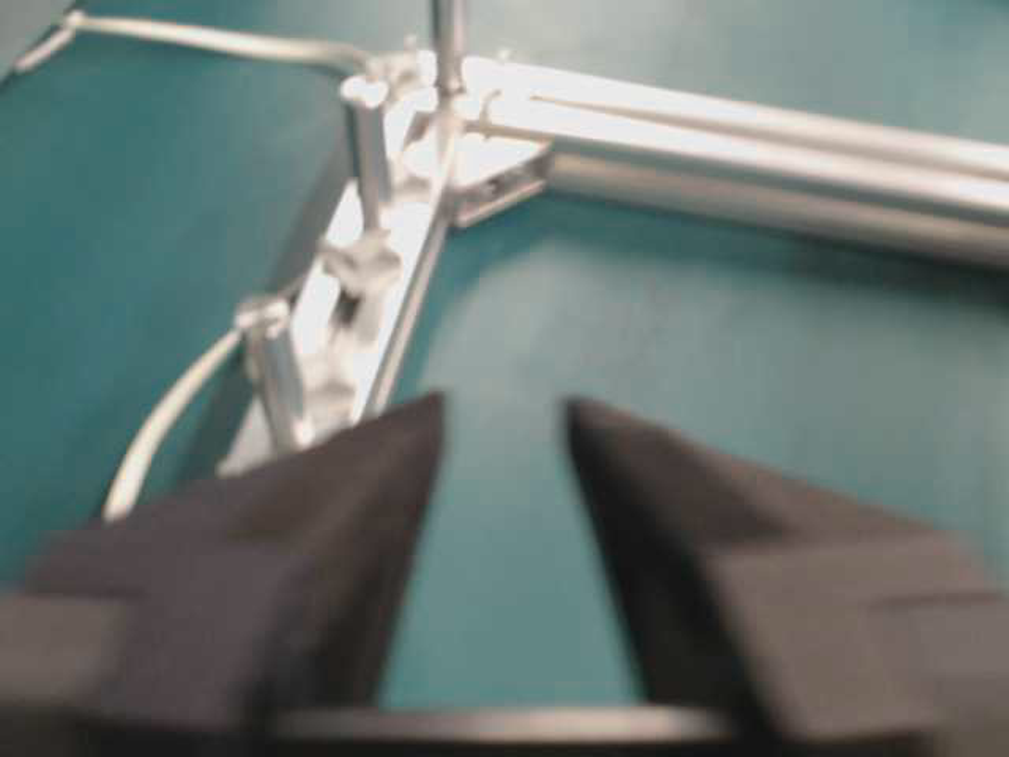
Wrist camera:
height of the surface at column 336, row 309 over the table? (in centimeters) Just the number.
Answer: 2.8
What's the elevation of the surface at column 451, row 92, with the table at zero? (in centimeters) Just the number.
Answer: 3.3
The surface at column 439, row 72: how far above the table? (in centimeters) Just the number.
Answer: 3.9
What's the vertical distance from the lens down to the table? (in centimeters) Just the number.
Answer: 26.3
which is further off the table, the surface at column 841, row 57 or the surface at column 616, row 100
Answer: surface at column 616, row 100
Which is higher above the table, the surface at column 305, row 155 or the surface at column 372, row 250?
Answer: surface at column 372, row 250
